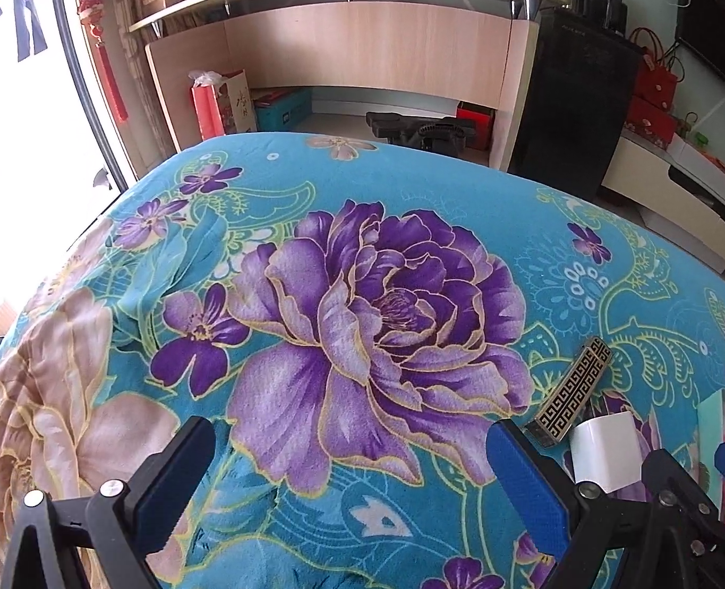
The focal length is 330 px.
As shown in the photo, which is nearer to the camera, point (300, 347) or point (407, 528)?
point (407, 528)

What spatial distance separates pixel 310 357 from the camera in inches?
6.90

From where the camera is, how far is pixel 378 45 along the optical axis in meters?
1.001

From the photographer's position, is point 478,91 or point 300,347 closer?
point 300,347

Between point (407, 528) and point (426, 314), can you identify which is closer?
point (407, 528)

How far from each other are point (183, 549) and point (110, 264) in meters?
0.223

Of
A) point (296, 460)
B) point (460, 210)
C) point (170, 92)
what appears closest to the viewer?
point (296, 460)

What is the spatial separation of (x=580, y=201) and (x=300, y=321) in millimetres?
304

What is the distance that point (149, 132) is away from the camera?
3.394ft

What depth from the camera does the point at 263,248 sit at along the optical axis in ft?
0.747

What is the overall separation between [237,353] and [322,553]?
0.383 feet

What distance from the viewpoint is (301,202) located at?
0.264 metres

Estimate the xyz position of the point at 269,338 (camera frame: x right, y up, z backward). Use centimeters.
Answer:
(-5.4, -2.5, -18.1)

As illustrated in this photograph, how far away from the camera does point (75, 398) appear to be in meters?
0.144

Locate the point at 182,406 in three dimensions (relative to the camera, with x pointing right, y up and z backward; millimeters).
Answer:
(-100, -61, -154)

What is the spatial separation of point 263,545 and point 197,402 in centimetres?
8.5

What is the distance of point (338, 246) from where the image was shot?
22.9cm

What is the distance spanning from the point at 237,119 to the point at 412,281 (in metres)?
1.222

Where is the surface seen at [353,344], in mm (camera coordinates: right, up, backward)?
(-5, -28, -180)

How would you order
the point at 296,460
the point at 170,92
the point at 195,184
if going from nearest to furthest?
the point at 296,460 < the point at 195,184 < the point at 170,92

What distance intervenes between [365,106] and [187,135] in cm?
82.8

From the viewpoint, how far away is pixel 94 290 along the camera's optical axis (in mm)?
194

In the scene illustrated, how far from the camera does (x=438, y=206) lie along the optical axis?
10.23 inches
